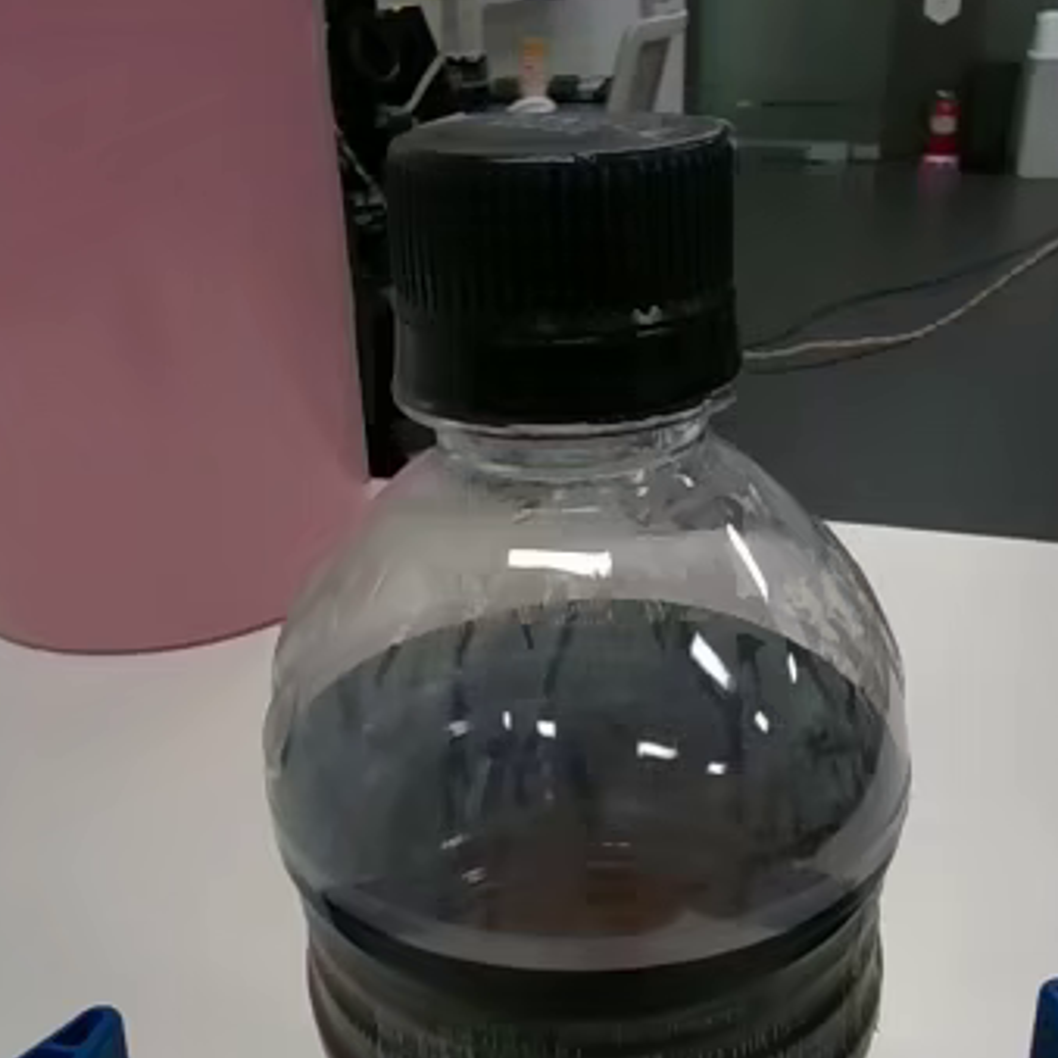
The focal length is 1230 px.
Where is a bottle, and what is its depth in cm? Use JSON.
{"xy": [591, 894], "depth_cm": 10.6}
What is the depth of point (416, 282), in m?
0.103
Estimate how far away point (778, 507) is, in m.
0.117
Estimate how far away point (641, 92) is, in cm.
211.6
